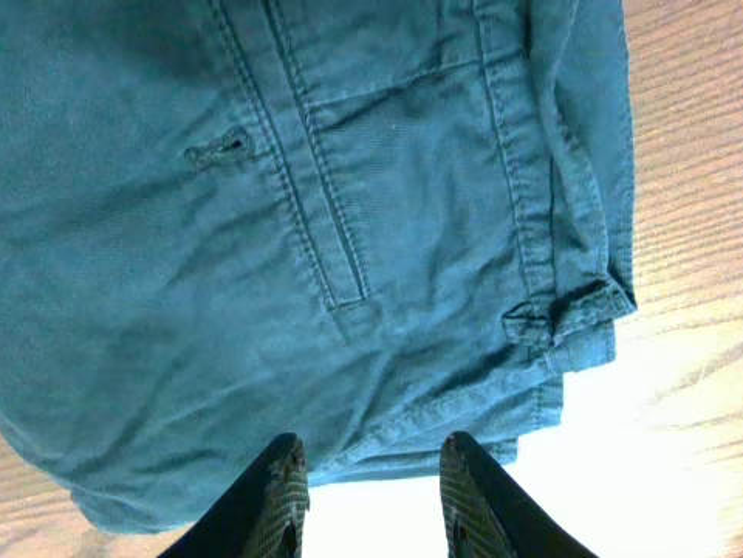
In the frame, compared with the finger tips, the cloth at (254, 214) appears higher.
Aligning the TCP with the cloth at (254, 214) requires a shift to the left.
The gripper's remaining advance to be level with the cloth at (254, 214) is 11.2 centimeters.
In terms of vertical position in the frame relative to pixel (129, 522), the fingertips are further up.
